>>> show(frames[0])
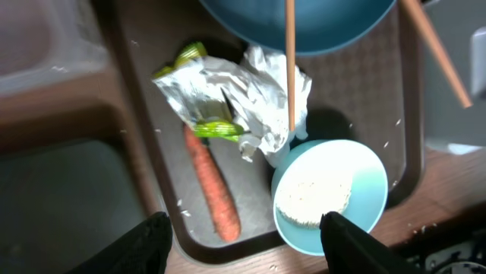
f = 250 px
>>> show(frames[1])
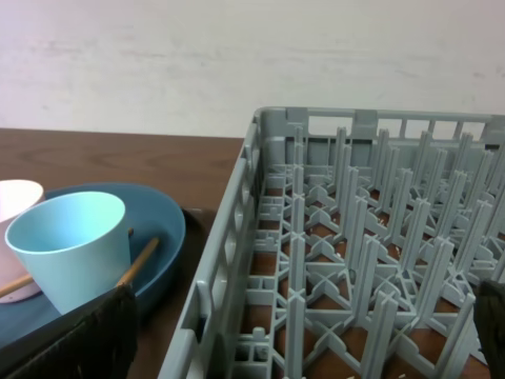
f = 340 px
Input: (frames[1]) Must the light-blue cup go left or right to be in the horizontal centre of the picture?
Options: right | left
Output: right
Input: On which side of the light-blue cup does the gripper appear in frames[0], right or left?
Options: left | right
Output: left
